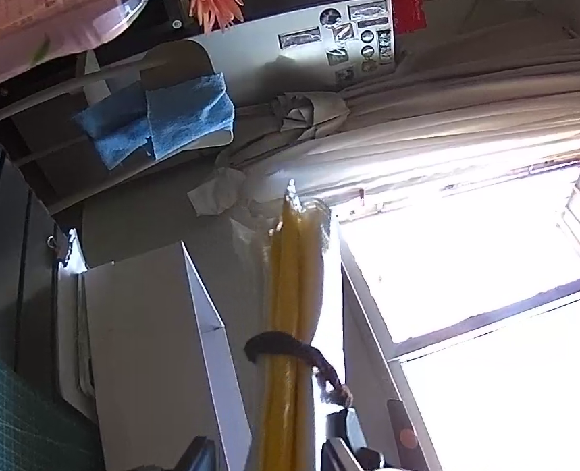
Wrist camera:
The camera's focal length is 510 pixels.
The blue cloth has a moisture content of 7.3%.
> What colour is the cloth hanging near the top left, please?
The cloth is blue.
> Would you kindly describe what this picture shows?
A tilted indoor view shows yellow items in clear plastic held by a dark band, with a pale box-like object, a blue cloth, gathered curtains and a bright window around them.
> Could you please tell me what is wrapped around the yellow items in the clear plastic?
A dark strap or tie
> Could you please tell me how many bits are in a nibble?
Four bits
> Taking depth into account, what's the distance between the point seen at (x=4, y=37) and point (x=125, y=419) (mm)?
341 millimetres
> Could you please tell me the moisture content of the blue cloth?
The moisture content of the blue cloth is 7.3%.
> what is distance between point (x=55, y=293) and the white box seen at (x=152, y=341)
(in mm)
113 millimetres
